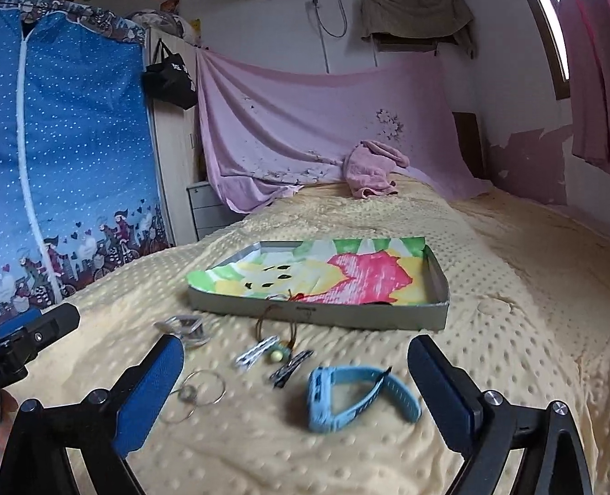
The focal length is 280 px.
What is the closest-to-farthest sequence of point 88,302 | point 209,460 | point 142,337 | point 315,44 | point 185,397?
point 209,460 < point 185,397 < point 142,337 < point 88,302 < point 315,44

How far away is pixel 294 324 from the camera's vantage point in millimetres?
327

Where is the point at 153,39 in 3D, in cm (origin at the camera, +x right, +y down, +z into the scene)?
(-86.5, -124.4, 112.7)

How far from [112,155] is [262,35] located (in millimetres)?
1475

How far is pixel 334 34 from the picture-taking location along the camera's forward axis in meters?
1.571

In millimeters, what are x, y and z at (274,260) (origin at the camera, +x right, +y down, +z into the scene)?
(-61, 26, 559)

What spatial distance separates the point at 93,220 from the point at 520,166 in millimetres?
2058

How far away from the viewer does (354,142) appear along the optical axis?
1.661 meters

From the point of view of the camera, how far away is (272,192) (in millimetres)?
1514

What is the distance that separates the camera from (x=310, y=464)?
0.157 m

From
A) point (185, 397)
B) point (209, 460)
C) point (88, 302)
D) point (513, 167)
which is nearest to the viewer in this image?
point (209, 460)

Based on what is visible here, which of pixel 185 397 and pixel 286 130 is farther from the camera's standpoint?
pixel 286 130

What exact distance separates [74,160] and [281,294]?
0.966m

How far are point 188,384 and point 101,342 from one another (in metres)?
0.155

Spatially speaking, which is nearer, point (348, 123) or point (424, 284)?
point (424, 284)

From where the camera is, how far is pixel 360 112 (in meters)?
1.668

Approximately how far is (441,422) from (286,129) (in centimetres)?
181.4

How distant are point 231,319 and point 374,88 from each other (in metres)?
1.821

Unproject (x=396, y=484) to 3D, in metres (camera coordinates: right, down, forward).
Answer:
(0.066, 0.162, 0.134)

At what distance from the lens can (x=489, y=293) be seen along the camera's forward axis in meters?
0.347

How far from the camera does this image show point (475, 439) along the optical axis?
0.168 ft

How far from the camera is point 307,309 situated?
1.048 ft

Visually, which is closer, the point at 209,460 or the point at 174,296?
the point at 209,460
